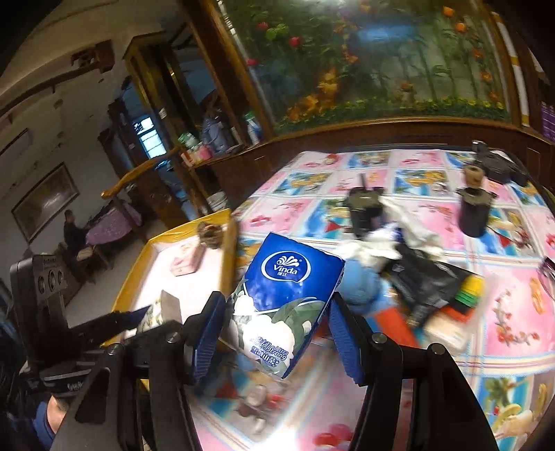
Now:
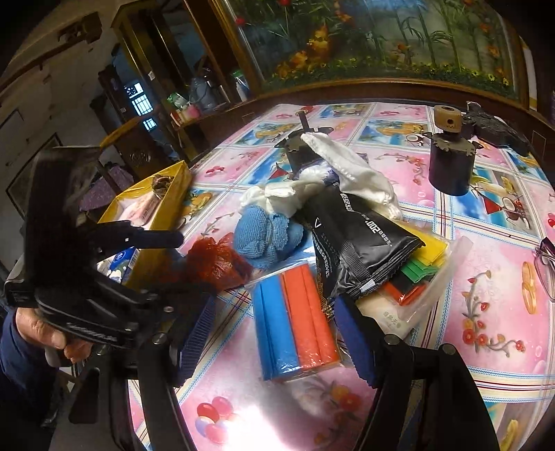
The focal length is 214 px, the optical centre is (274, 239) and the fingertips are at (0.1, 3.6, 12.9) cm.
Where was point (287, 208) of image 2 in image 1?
[379, 263]
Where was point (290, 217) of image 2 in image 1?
[378, 270]
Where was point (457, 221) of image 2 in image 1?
[482, 258]
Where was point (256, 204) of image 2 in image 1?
[354, 259]
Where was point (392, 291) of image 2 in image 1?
[454, 314]
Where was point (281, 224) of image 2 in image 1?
[371, 275]
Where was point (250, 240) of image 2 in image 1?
[354, 289]
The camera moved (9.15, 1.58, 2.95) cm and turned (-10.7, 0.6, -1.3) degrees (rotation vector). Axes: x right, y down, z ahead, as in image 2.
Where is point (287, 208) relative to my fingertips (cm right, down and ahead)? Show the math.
Match in image 1: (379, 263)
Lens distortion: too large to triangulate
Depth ≈ 18.0 cm
Right of the camera = (x - centre x) * depth / focal length = (287 - 274) * 18.0 / 214 = 1.1 cm
Down from the camera = (y - centre y) * depth / focal length = (208 - 239) * 18.0 / 214 = -2.6 cm
Offset = (right, down, depth) - fingertips = (1.1, -2.6, 18.0) - (0.1, 3.6, 12.9) = (1.0, -6.2, 5.1) cm
If I closed now, would that point be between the fingertips? no
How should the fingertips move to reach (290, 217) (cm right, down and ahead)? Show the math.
Match in image 1: (378, 270)
Lens distortion: too large to triangulate
Depth ≈ 18.6 cm
Right of the camera = (x - centre x) * depth / focal length = (290 - 274) * 18.6 / 214 = 1.4 cm
Down from the camera = (y - centre y) * depth / focal length = (217 - 239) * 18.6 / 214 = -1.9 cm
Offset = (right, down, depth) - fingertips = (1.4, -1.9, 18.6) - (0.1, 3.6, 12.9) = (1.3, -5.5, 5.7) cm
If I closed now, would that point be between the fingertips? no
